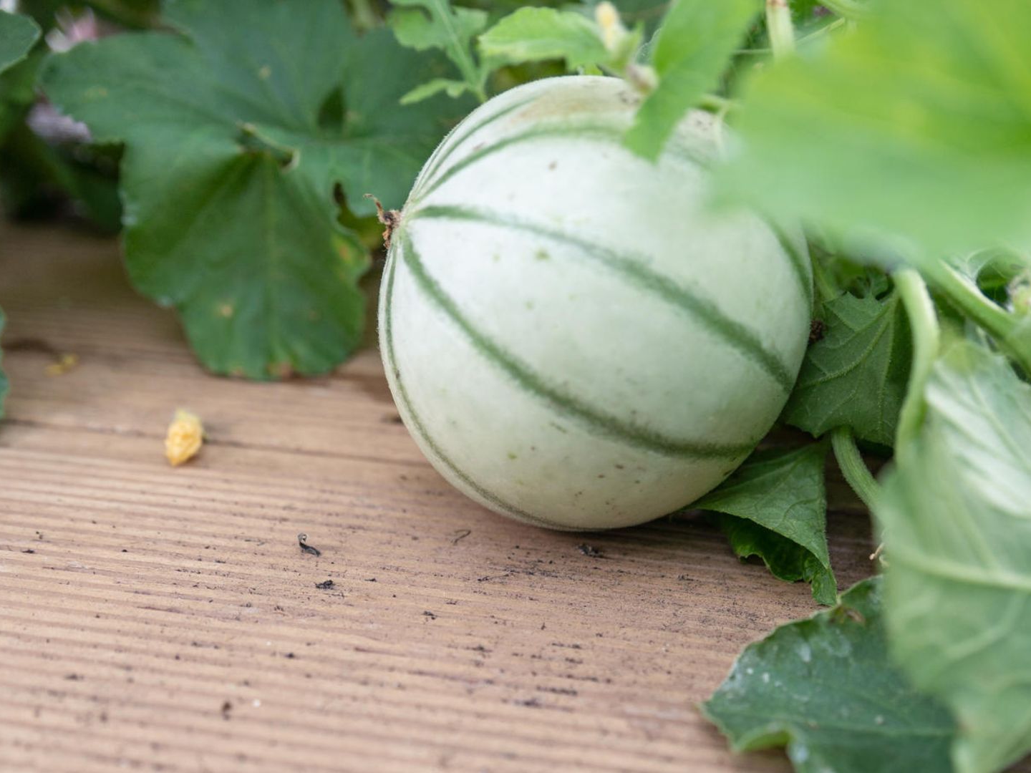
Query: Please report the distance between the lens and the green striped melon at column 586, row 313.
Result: Somewhere near 443 millimetres.
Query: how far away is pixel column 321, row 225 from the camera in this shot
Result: About 648 millimetres from the camera.
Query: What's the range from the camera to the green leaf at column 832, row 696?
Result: Looks like 425 millimetres.
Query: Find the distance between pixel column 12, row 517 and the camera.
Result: Maybe 524 millimetres.
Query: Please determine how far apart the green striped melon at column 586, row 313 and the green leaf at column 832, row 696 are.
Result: About 130 millimetres, straight-line.
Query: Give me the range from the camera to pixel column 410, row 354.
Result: I'd estimate 471 millimetres.
